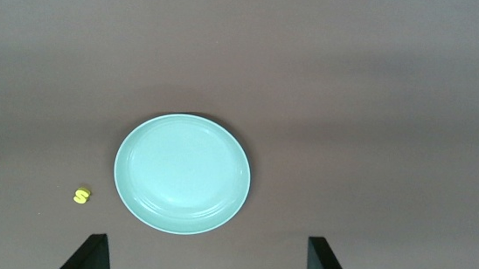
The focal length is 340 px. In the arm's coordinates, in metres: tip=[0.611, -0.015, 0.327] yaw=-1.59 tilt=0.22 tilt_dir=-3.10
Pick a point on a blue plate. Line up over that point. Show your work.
Blue plate: at (183, 175)
Spot straight below the gripper: (220, 86)
Error right in the picture ≈ -0.058 m
Error up in the picture ≈ -0.138 m
Picture right, in the arm's axes = (cos(yaw), sin(yaw)) = (cos(-1.59), sin(-1.59)) = (-0.019, -1.000)
Picture up, in the arm's axes = (-sin(yaw), cos(yaw)) = (1.000, -0.019)
Move = error right * picture right + error up * picture up = -0.058 * (-0.019, -1.000) + (-0.138) * (1.000, -0.019) = (-0.137, 0.061) m
Target = tip + move = (0.611, -0.015) + (-0.137, 0.061) = (0.474, 0.046) m
Length of the move = sqrt((-0.137)^2 + 0.061^2) = 0.150 m
Lined up already (within 0.02 m)? 0.150 >= 0.02, so no
